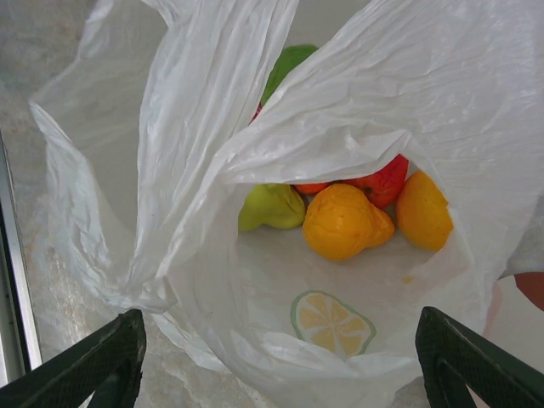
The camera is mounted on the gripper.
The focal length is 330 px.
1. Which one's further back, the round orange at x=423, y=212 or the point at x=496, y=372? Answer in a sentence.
The round orange at x=423, y=212 is farther.
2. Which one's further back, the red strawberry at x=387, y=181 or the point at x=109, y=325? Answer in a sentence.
The red strawberry at x=387, y=181 is farther.
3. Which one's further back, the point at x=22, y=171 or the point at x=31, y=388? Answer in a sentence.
The point at x=22, y=171 is farther.
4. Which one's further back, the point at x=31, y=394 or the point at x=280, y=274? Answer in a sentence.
The point at x=280, y=274 is farther.
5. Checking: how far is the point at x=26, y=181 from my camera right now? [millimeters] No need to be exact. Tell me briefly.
Roughly 310 mm.
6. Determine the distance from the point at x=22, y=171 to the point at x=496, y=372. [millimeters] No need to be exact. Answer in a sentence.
I'd say 384 mm.
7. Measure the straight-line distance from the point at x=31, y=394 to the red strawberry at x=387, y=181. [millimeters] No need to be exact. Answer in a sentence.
I get 281 mm.
